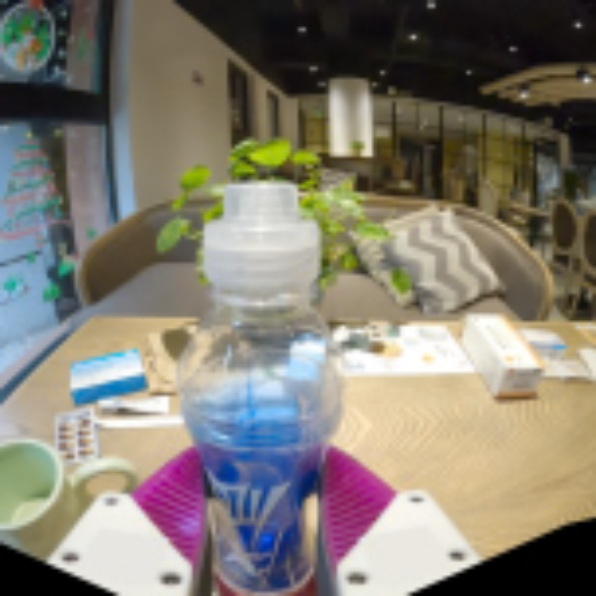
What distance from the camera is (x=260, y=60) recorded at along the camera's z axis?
3.976m

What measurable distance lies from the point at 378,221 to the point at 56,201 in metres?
1.394

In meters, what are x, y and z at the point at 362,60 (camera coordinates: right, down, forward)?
(1.081, -3.616, 4.220)

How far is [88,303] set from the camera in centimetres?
111.4

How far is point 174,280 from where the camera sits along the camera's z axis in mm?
1321

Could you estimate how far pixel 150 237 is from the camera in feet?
4.813

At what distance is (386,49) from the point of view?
3.766 m

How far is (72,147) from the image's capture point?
1.201 meters

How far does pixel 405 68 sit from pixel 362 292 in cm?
533.2

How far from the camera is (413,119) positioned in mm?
5334

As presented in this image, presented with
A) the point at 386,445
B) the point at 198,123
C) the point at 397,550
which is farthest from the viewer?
the point at 198,123

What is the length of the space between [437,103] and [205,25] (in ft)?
14.791

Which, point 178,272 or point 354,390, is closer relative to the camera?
point 354,390

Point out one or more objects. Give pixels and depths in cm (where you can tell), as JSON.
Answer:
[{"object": "clear plastic water bottle", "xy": [260, 386]}, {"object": "blue packet", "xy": [111, 378], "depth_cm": 38.1}, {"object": "pale green cup", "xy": [13, 484], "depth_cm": 18.9}, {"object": "leafy green plant", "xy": [268, 154], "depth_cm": 39.4}, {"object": "wooden table", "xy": [511, 464], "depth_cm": 28.0}]

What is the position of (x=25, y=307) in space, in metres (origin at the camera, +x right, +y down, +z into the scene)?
(-1.037, 0.026, 1.005)

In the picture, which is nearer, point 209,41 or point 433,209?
point 433,209

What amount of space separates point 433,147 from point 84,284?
239.62 inches

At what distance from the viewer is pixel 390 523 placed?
80mm
